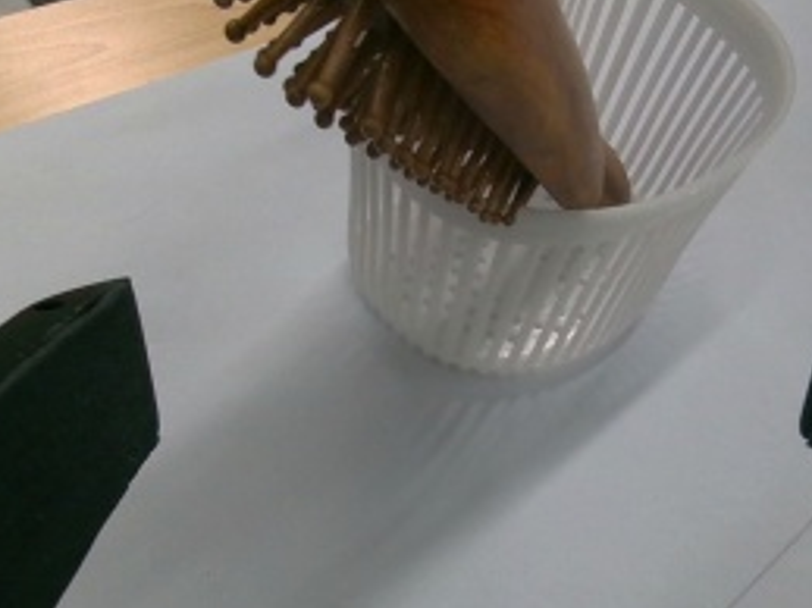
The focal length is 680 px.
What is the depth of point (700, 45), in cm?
23.2
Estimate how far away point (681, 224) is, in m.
0.19
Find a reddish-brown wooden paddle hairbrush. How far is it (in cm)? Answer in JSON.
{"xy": [443, 73], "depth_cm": 11.2}
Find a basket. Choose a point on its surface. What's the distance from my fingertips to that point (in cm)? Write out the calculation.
Where the fingertips would meet: at (466, 340), depth ~ 10.8 cm
Basket: at (515, 299), depth ~ 19.4 cm
Ahead = object depth - fingertip depth = 19.4 - 10.8 = 8.6 cm
Right of the fingertips ~ 1.8 cm
Down from the fingertips ~ -1.6 cm
Distance = sqrt(ahead**2 + right**2 + down**2) = sqrt(8.6**2 + 1.8**2 + (-1.6)**2) = 8.9 cm
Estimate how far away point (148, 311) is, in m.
0.23
